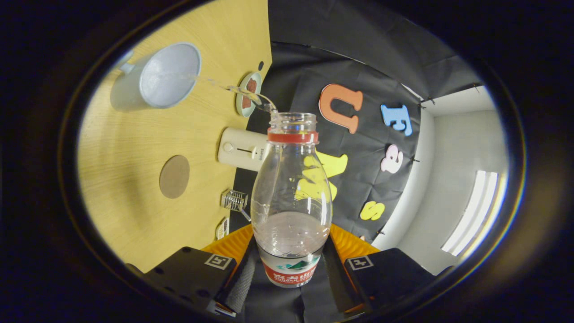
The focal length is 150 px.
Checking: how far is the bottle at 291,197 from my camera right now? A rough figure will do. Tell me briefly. Measured from the camera, the bottle at 291,197 is 9 centimeters away.
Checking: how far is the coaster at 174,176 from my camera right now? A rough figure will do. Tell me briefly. Measured from the camera, the coaster at 174,176 is 23 centimeters away.
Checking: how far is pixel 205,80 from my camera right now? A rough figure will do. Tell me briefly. Measured from the camera, pixel 205,80 is 21 centimeters away.
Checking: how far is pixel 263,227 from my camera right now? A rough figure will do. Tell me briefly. Measured from the camera, pixel 263,227 is 9 centimeters away.
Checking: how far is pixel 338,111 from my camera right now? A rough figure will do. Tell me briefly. Measured from the camera, pixel 338,111 is 80 centimeters away.
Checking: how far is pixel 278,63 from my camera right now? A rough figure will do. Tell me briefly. Measured from the camera, pixel 278,63 is 66 centimeters away.
